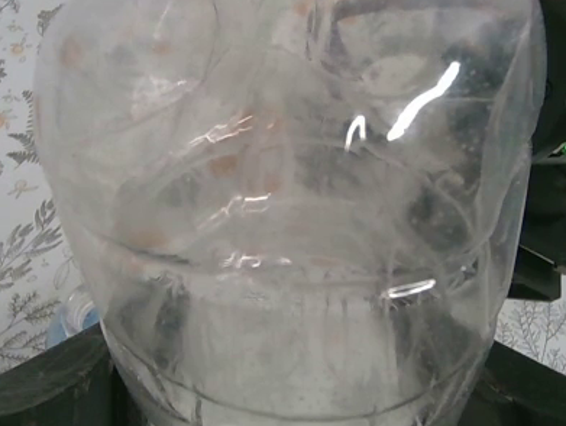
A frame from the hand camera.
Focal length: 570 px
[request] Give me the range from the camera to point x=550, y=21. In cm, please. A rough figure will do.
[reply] 18 cm.
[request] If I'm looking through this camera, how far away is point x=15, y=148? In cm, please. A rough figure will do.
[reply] 45 cm.
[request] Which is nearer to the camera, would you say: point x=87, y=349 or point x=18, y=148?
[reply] Point x=87, y=349.
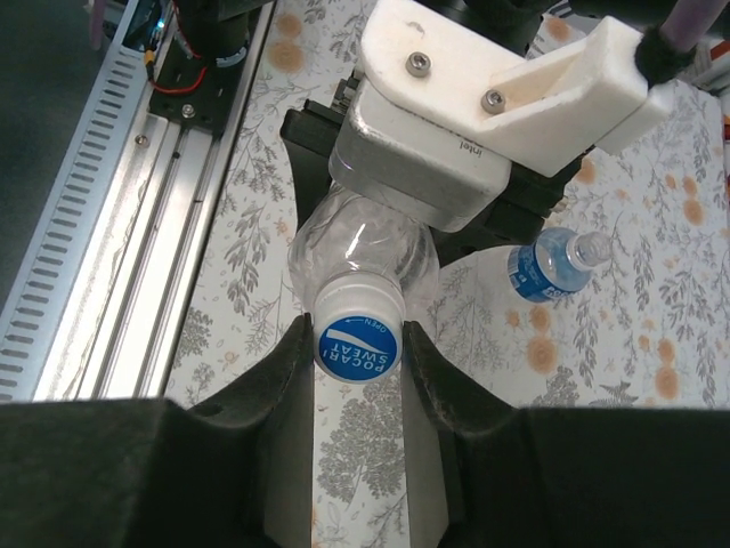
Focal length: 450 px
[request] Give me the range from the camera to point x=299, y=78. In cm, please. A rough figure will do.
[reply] 48 cm.
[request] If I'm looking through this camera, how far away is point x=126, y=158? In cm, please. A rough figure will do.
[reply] 41 cm.
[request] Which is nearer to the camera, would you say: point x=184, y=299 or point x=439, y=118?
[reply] Point x=439, y=118.
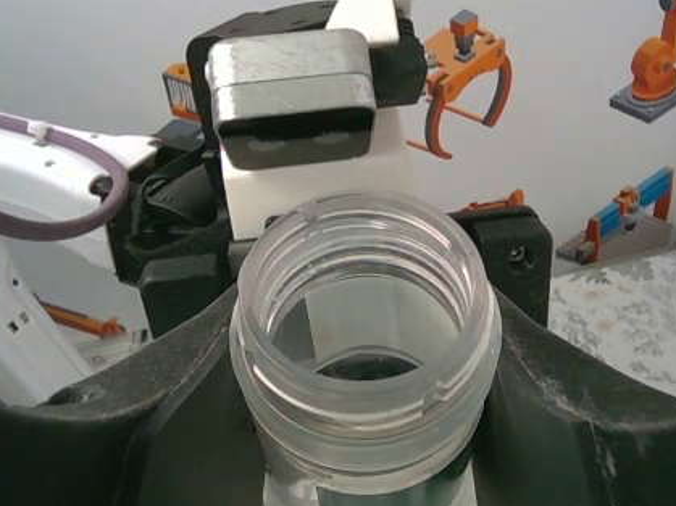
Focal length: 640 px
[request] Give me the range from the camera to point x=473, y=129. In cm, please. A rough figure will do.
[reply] 79 cm.
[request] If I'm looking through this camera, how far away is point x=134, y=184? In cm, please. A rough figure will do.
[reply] 32 cm.
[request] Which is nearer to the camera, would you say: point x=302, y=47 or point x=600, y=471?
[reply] Point x=600, y=471.
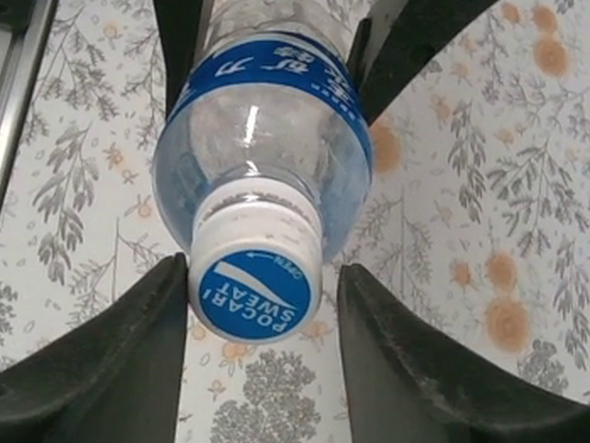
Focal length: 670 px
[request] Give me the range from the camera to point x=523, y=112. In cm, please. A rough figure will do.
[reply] 59 cm.
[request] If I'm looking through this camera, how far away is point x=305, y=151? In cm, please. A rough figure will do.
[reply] 17 cm.
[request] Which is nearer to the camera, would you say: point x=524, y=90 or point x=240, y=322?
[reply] Point x=240, y=322.
